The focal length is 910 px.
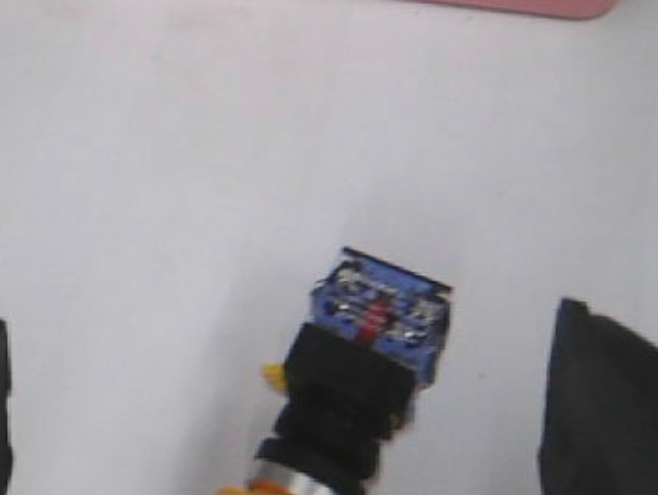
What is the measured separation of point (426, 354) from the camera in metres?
0.24

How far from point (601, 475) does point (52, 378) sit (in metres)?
0.21

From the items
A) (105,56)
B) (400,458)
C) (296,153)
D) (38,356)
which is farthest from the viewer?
(105,56)

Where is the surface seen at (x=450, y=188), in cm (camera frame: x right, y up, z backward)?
(3.8, 1.9, -29.0)

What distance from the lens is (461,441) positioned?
0.848 ft

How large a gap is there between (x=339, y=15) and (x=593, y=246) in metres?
0.12

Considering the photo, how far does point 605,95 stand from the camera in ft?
0.98

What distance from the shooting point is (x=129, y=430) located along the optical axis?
26.7 centimetres

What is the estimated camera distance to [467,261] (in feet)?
0.92

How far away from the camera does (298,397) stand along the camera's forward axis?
240 mm

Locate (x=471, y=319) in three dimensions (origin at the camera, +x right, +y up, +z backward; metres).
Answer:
(0.041, -0.021, -0.272)

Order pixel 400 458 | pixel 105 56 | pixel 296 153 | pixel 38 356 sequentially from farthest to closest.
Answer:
1. pixel 105 56
2. pixel 296 153
3. pixel 38 356
4. pixel 400 458

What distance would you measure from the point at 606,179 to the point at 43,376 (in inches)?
7.16

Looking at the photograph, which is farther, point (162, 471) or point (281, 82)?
point (281, 82)

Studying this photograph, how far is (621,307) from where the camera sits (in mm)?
270

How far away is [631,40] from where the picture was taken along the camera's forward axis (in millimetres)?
307

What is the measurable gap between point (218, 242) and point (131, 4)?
0.349ft

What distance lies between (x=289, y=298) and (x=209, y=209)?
0.135ft

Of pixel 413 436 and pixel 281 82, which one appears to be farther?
pixel 281 82

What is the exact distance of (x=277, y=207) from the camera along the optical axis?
29.2cm

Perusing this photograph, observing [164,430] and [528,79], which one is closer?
[164,430]

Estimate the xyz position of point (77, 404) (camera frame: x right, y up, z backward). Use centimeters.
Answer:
(-7.4, -4.6, -27.1)

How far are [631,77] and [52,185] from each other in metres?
0.19
